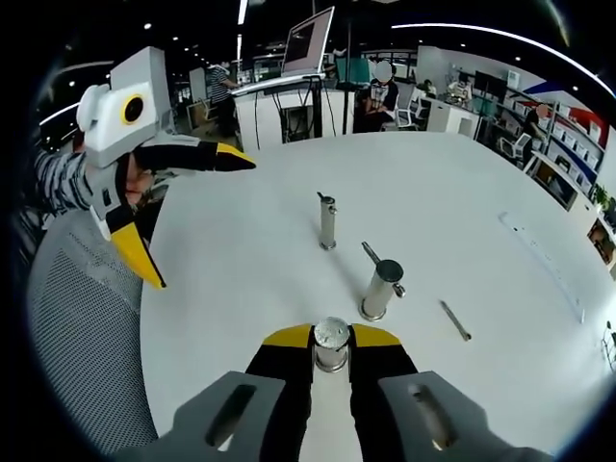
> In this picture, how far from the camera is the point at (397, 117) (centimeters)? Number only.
195.0
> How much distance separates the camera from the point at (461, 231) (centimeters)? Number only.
24.8
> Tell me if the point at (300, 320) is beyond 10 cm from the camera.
yes
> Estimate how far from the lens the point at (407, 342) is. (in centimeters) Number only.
15.0
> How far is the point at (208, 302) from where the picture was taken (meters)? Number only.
0.177
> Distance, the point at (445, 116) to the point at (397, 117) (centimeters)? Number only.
120.2
